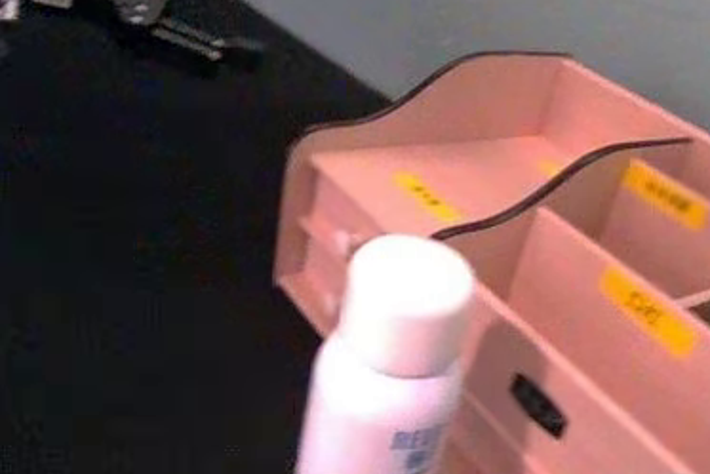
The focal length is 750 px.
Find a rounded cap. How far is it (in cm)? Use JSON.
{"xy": [402, 324], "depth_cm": 19.3}
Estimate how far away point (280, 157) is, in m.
0.568
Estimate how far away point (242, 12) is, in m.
0.852
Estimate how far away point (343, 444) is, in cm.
21.3
